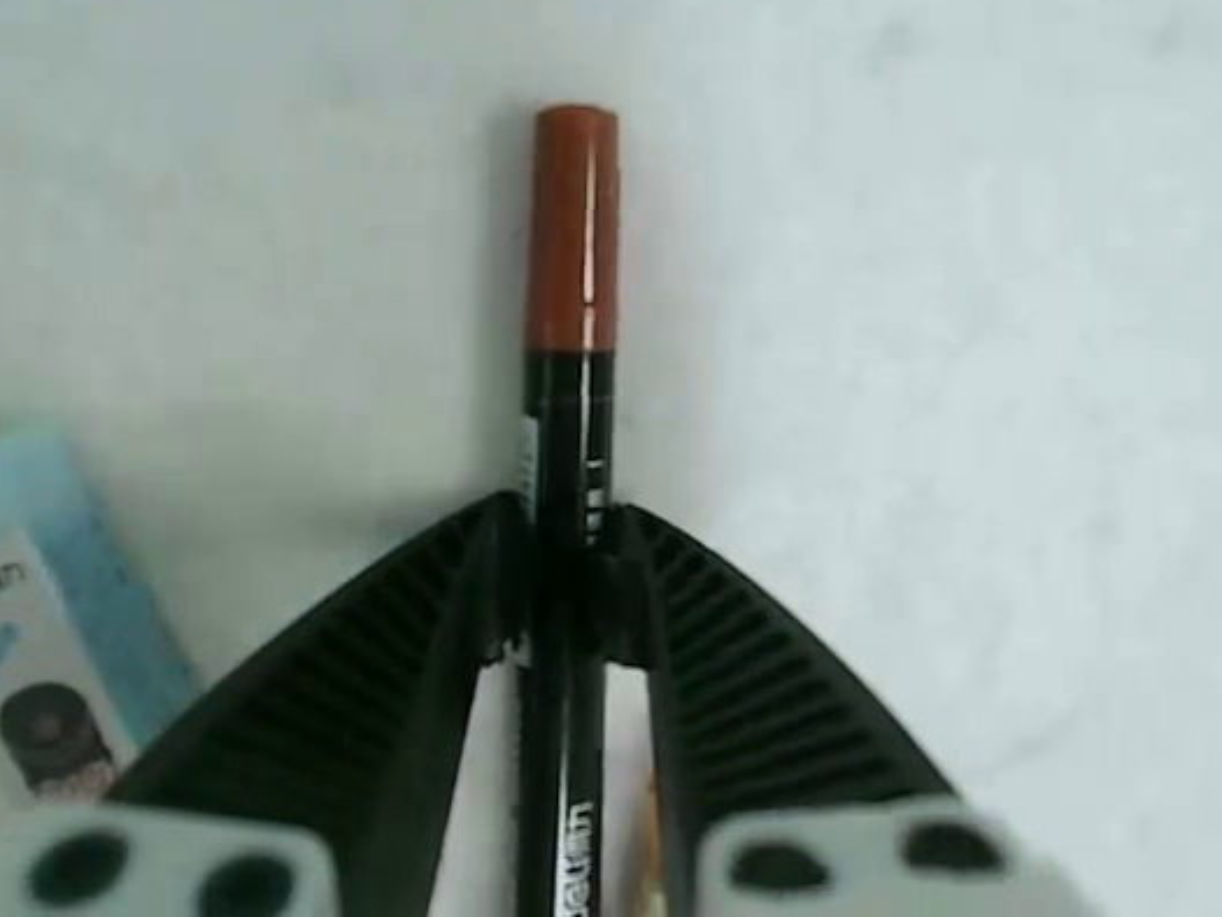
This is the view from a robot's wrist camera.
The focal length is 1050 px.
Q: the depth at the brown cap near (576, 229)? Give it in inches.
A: 4.9 inches
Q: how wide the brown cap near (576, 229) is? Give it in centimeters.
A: 1.0 centimeters
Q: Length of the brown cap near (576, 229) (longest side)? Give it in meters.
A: 0.029 meters
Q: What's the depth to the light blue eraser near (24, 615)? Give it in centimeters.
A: 11.6 centimeters
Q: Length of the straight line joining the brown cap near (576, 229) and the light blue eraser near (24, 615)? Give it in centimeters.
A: 7.5 centimeters
